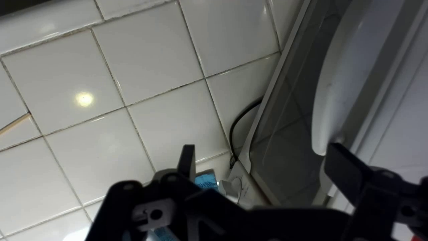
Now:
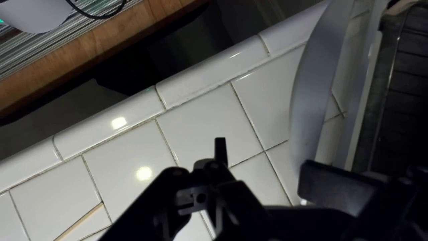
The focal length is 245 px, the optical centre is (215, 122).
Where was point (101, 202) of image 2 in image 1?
[27, 112]
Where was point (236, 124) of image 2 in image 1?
[180, 48]
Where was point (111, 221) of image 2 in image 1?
[40, 133]
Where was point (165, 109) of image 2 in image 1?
[103, 20]
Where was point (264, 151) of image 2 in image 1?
[204, 78]
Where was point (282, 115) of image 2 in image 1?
[226, 45]
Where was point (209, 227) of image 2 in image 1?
[145, 144]
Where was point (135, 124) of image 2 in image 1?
[67, 32]
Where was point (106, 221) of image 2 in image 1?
[34, 132]
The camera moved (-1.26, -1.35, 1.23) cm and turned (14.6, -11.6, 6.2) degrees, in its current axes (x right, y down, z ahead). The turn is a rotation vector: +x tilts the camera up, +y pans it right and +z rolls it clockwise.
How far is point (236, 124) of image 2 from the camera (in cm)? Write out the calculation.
In image 1: (180, 48)
Lens distortion: small
Corrected for the turn = (180, 48) rotated by (-14.6, 11.6, -6.2) degrees = (226, 114)
Parallax in x = 226 - 236 = -10 px
Pixels from centre = 226 - 215 = 11 px
Depth = (focal length × move right - pixels from centre × move ahead) / parallax = (245 × (-1.26) - 11 × 1.23) / (-10) = (-308.7 - 13.53) / (-10) = -322.23 / (-10) = 32.2 cm
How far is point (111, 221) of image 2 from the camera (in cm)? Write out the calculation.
In image 1: (40, 133)
Lens distortion: small
Corrected for the turn = (40, 133) rotated by (-14.6, 11.6, -6.2) degrees = (105, 208)
Parallax in y = 208 - 221 = -13 px
Pixels from centre = 208 - 122 = 86 px
Depth = (focal length × move down - pixels from centre × move ahead) / parallax = (245 × (-1.35) - 86 × 1.23) / (-13) = (-330.75 - 105.78) / (-13) = -436.53 / (-13) = 33.6 cm
